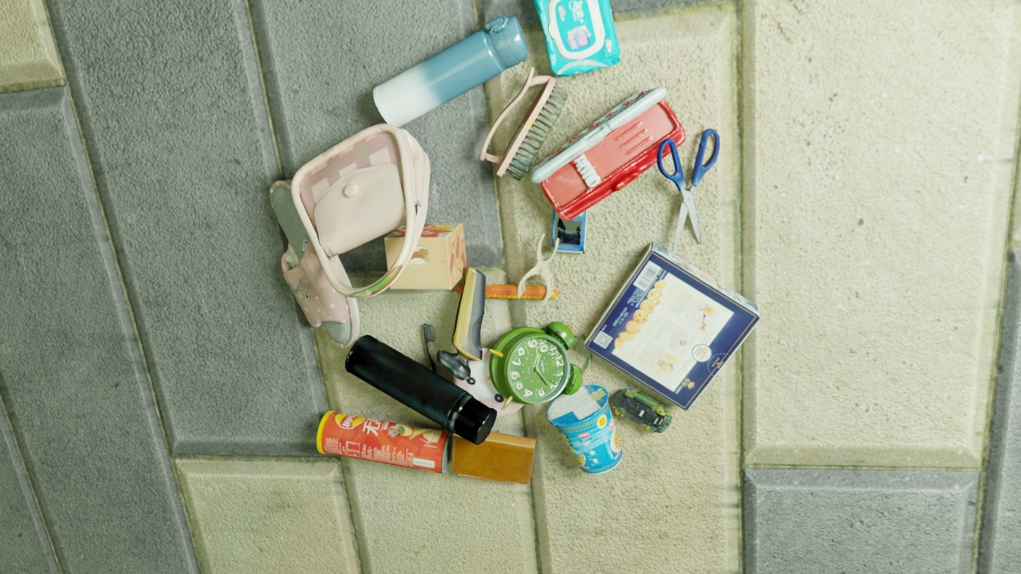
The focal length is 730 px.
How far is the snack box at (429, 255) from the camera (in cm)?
106.2
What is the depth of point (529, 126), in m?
0.959
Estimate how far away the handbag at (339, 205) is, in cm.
100.3
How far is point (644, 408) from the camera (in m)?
1.085
